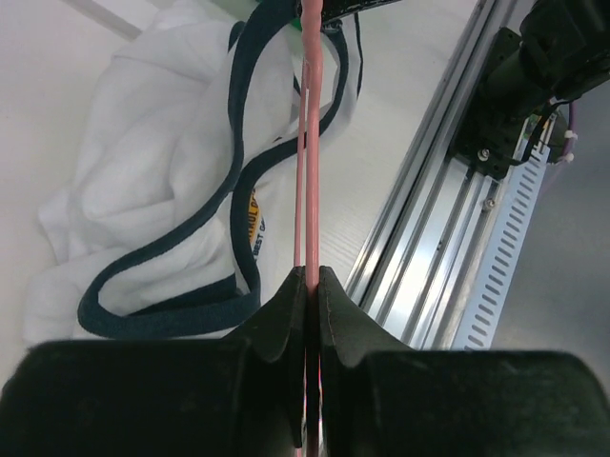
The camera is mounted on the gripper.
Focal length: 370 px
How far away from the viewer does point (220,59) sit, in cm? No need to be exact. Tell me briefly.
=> Seen from the camera, point (220,59) lies at a depth of 30 centimetres.
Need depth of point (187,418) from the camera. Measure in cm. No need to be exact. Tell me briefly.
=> Point (187,418) sits 3 centimetres from the camera.
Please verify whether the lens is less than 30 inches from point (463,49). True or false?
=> true
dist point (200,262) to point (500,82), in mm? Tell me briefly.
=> The 3D distance between point (200,262) and point (500,82) comes to 357 millimetres.
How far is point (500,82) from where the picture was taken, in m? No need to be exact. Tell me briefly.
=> In camera coordinates, point (500,82) has a depth of 0.39 metres.
